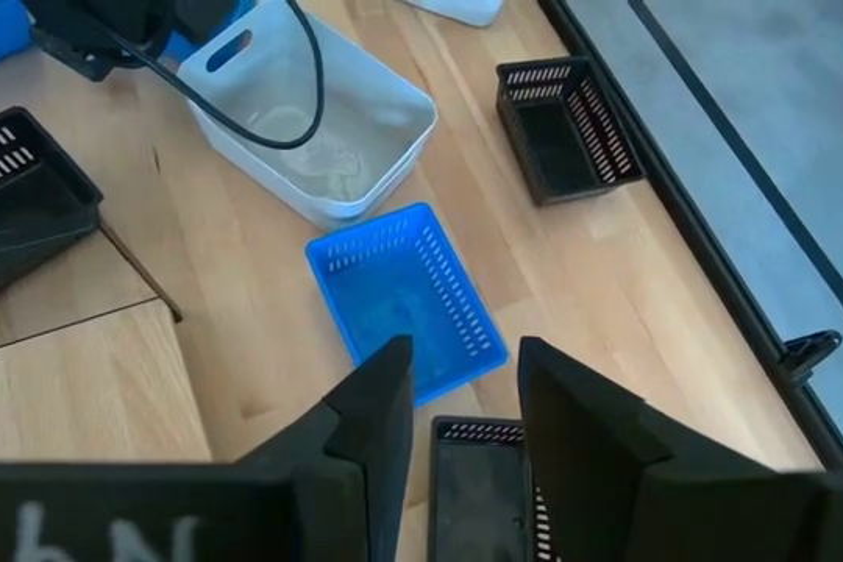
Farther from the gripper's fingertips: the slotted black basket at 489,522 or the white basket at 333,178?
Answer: the white basket
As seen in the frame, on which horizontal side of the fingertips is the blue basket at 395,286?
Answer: left
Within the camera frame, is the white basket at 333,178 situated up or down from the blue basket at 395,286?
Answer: up
